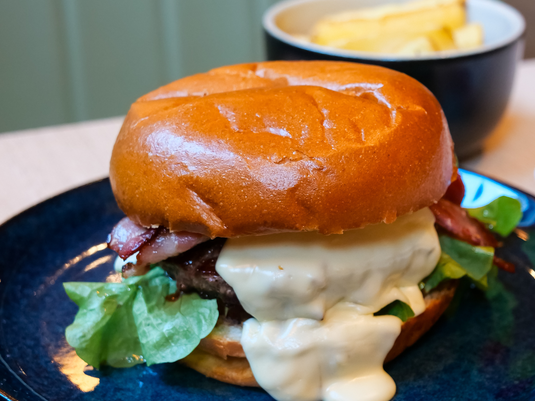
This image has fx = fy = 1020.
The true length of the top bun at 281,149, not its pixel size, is 10.9 cm.
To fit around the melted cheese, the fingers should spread 7.6 cm.
